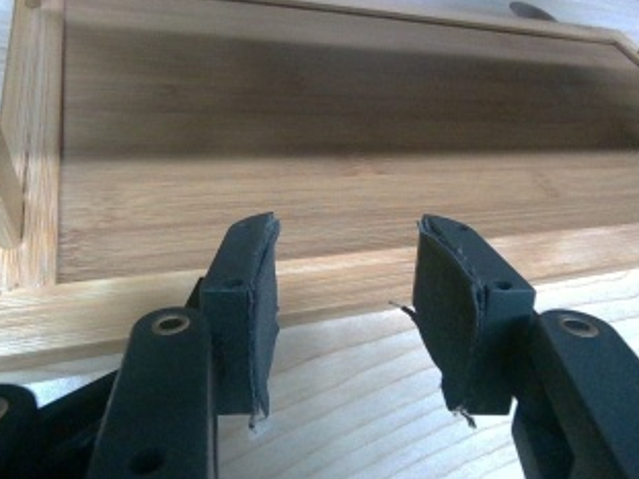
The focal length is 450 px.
Input: How far is the spot at pixel (559, 190) from me, looking through this camera? A rough figure will do. Write numbers in words.
Output: nine inches
Input: How far is the spot at pixel (111, 194) from me, looking through this camera? A rough figure will do. Write numbers in words.
Output: six inches
Input: How far is the spot at pixel (245, 58) from me, looking through this camera? A rough figure will do. Write numbers in words.
Output: nine inches
Input: How far is the spot at pixel (321, 75) from me, looking through this camera? A rough figure will do. Write numbers in words.
Output: nine inches
Input: How far is the spot at pixel (218, 274) from me, looking through this camera? A rough figure will do. Write numbers in words.
Output: three inches
